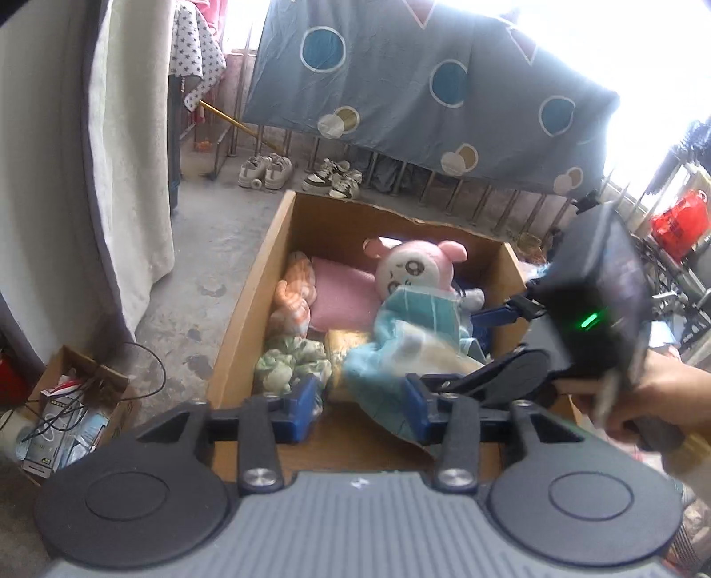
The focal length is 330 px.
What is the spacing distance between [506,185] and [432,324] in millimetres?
1416

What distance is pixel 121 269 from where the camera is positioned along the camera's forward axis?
57.2 cm

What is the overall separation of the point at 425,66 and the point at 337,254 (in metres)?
1.229

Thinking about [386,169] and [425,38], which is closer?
[425,38]

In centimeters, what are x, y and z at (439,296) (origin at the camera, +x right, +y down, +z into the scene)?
(7.2, -1.0, 30.3)

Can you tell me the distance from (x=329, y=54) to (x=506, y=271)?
1313 mm

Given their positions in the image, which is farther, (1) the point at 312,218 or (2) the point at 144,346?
(2) the point at 144,346

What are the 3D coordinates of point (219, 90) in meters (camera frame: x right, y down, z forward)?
(-0.720, -1.088, 1.289)

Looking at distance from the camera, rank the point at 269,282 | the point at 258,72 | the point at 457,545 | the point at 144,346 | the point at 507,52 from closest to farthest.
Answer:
1. the point at 457,545
2. the point at 269,282
3. the point at 144,346
4. the point at 507,52
5. the point at 258,72

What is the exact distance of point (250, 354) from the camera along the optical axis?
0.244 m

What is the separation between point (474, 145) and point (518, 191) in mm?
365

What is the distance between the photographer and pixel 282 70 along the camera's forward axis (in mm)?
1152

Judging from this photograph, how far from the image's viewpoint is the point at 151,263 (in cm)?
74.6

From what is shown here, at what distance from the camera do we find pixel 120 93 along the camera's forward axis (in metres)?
0.387

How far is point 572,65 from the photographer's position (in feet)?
3.130

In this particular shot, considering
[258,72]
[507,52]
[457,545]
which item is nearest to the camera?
[457,545]

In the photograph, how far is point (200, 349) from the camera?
2.396 ft

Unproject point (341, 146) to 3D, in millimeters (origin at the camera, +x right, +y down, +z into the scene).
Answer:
(-98, -743, 1406)

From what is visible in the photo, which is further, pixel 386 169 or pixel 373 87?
pixel 386 169

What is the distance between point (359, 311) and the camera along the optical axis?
344 mm

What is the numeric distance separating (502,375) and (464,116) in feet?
4.667

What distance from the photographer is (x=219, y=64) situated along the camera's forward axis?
2.678 ft

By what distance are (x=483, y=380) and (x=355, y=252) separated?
244mm
